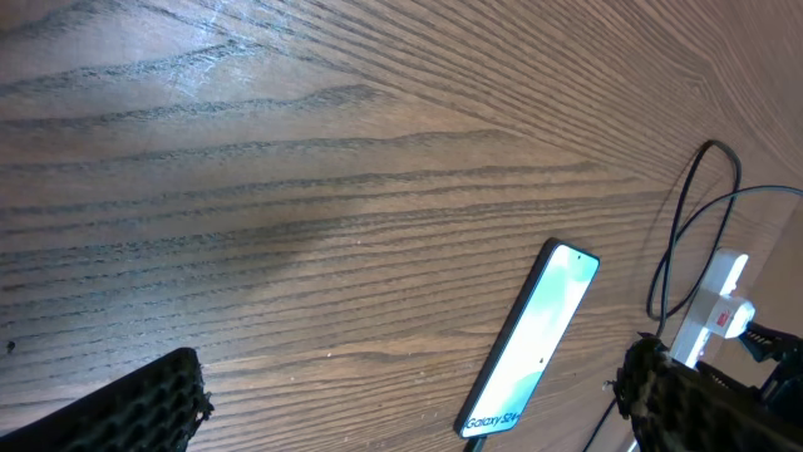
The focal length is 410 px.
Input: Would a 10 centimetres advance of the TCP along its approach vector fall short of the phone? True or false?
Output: true
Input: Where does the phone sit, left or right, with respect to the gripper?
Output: right
